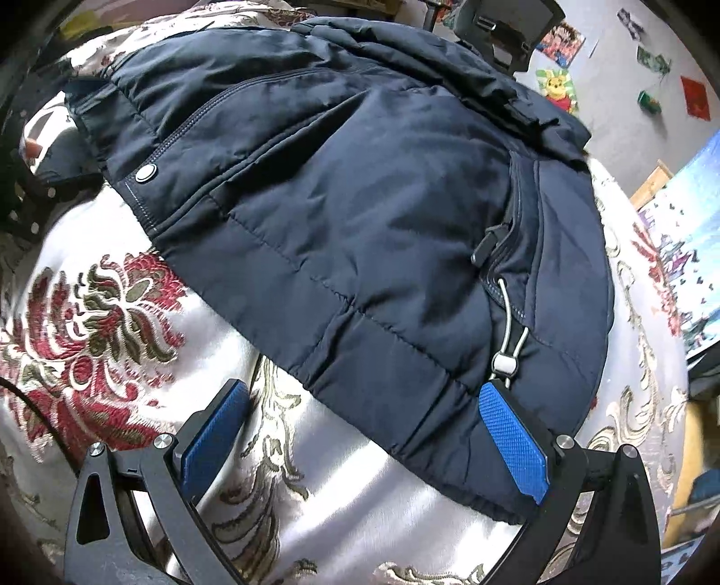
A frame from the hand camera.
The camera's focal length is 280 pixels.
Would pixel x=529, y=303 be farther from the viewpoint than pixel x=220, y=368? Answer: yep
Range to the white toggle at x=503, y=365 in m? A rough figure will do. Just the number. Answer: 0.12
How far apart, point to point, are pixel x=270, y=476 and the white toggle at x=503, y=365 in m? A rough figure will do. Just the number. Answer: 0.12
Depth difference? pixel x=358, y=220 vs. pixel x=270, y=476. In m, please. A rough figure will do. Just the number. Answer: 0.04
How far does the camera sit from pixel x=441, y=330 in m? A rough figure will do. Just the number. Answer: 0.13
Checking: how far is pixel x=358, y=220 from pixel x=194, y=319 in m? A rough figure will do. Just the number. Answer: 0.09
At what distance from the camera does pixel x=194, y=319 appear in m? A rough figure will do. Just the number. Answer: 0.11
